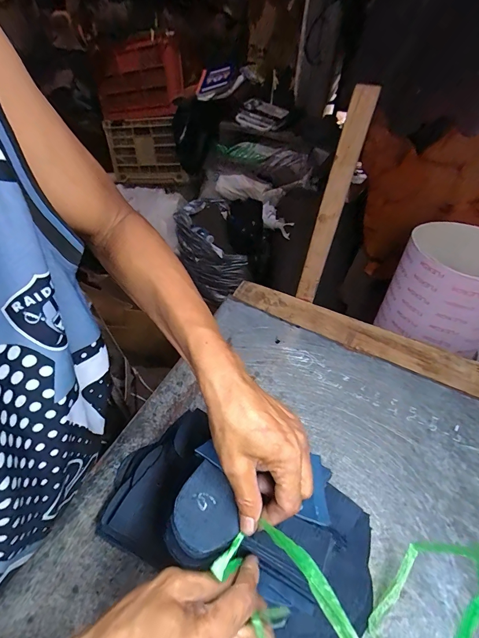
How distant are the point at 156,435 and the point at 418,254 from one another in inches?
29.85

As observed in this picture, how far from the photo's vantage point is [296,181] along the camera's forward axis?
4.864 ft

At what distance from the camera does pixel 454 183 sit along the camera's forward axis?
997 mm

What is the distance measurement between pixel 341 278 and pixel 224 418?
140.7cm

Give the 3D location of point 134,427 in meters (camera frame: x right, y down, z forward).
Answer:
(-0.151, 0.156, 0.468)

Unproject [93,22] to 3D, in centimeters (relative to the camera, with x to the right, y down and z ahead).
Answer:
(-63.5, -129.2, 141.3)

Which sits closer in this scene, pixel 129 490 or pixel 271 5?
pixel 129 490

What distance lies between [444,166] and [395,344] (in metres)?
0.662

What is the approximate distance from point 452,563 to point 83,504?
0.447 m

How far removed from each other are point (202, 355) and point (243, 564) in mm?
173

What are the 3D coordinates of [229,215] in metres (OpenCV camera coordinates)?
(-0.042, -0.458, 1.433)

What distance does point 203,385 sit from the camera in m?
0.273

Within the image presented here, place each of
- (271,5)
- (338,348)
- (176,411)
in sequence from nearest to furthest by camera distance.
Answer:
(176,411) → (338,348) → (271,5)

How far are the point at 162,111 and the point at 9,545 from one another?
174.4 cm

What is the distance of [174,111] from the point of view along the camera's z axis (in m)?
1.512

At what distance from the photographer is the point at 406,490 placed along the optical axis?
0.447 m

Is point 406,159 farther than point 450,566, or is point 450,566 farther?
point 406,159

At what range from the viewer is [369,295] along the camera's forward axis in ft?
4.740

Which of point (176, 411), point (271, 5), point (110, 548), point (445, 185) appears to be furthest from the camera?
point (271, 5)

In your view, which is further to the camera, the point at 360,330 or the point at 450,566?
the point at 360,330

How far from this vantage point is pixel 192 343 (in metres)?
0.286

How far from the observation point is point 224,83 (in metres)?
1.430

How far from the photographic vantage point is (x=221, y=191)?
1573 mm
